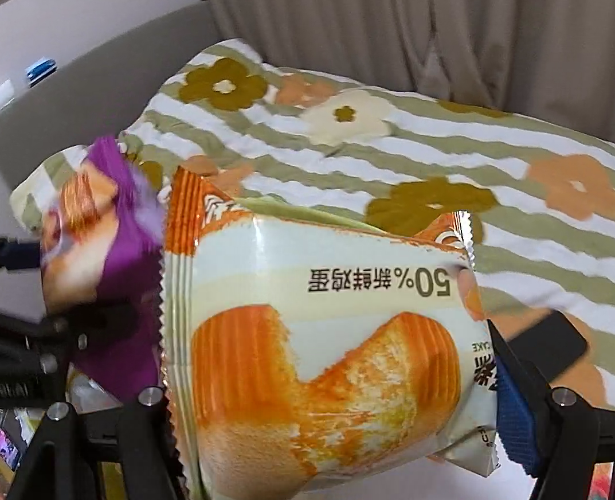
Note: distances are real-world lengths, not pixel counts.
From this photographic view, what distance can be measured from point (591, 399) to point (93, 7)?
175.1cm

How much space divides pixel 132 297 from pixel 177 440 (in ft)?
0.337

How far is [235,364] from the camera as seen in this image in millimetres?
69

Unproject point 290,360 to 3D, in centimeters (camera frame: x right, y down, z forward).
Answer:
(-0.4, 2.3, 7.0)

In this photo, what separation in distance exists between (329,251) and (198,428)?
0.051m

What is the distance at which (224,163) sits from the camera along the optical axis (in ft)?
3.129

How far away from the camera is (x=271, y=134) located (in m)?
1.005

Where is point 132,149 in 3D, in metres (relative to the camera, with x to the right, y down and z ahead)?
(-0.537, -0.290, 0.939)

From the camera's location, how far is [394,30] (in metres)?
1.018

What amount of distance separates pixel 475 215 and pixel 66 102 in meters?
1.256

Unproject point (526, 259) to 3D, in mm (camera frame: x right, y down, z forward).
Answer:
(422, 23, 587)

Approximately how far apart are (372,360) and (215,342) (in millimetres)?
34

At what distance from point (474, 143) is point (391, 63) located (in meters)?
0.525

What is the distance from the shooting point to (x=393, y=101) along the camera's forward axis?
3.271 ft

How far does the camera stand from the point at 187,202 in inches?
3.44

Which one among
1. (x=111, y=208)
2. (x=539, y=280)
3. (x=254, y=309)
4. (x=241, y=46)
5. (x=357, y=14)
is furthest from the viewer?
(x=241, y=46)

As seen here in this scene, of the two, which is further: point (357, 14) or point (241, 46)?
point (241, 46)

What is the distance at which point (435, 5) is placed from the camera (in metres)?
0.858

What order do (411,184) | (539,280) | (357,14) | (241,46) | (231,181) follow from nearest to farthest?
1. (539,280)
2. (411,184)
3. (231,181)
4. (357,14)
5. (241,46)

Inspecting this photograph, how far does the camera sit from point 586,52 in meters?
0.683

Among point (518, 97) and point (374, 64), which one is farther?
point (374, 64)

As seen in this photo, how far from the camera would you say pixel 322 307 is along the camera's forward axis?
0.252 feet

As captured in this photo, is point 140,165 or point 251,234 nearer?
point 251,234
